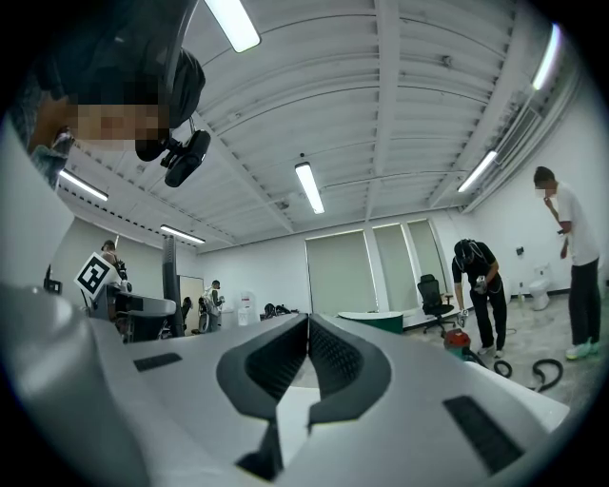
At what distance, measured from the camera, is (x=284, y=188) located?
2374 mm

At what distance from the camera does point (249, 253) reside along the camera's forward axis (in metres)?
3.949

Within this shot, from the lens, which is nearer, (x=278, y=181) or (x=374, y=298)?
(x=278, y=181)

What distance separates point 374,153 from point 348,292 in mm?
2809

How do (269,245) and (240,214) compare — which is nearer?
(240,214)

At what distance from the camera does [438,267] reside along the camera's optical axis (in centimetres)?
264.7

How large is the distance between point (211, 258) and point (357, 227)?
181.44 inches

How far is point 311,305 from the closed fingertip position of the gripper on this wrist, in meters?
3.430

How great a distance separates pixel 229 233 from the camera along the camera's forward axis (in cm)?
367.9

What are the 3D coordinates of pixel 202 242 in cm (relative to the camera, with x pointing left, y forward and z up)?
(264.7, 311.8, 1.3)

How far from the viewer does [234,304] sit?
357.0 cm

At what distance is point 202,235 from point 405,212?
17.848 ft

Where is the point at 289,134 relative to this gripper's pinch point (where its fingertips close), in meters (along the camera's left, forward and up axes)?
(0.208, 1.349, 1.333)

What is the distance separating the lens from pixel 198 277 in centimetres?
404.2

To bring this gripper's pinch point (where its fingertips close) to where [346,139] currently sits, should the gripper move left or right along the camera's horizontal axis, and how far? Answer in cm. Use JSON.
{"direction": "right", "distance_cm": 50.5}

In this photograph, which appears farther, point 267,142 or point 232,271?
point 232,271

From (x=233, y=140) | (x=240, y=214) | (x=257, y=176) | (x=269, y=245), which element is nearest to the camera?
(x=233, y=140)

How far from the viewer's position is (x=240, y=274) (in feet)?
12.530

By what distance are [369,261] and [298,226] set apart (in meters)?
1.929

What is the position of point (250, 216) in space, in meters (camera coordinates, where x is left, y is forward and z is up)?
(1.268, 3.027, 0.582)

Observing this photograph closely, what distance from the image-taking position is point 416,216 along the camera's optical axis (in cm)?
311.7

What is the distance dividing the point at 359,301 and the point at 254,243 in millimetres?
3185

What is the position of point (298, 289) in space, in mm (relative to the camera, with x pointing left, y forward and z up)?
(232, 3363, -1140)

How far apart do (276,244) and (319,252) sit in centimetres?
118.3

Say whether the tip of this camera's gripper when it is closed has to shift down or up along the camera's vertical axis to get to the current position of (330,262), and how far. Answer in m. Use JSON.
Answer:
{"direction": "down", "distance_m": 0.426}

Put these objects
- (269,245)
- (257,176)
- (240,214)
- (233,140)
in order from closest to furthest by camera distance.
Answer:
(233,140) < (257,176) < (240,214) < (269,245)

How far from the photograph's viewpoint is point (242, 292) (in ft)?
11.658
